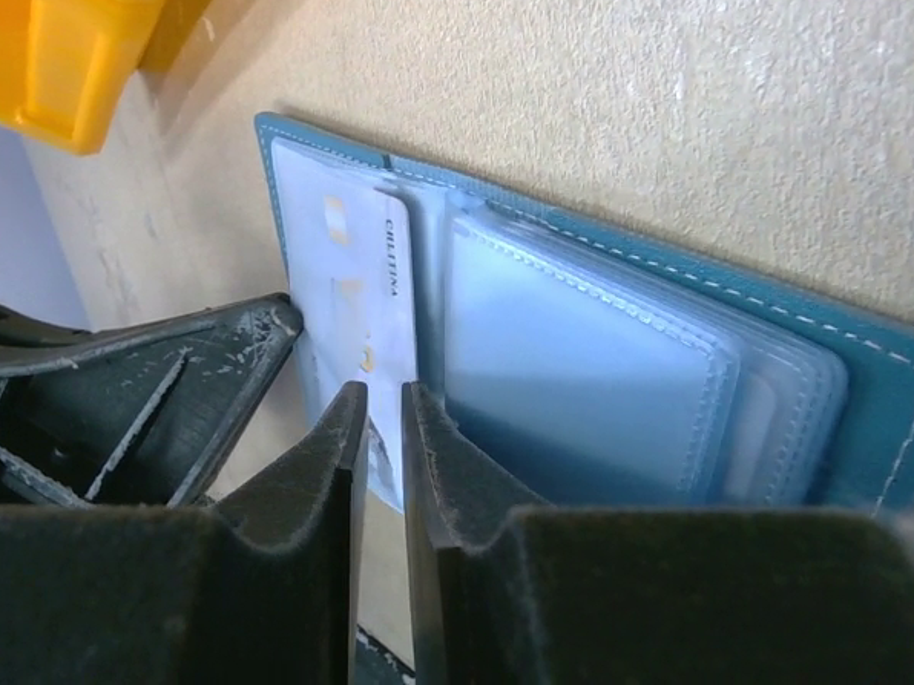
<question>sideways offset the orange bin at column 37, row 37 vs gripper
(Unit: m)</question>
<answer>left: 0.100 m</answer>
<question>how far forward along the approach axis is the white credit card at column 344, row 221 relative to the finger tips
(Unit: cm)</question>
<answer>around 3.6 cm</answer>
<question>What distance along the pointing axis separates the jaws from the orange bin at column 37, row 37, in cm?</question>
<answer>around 10.1 cm</answer>
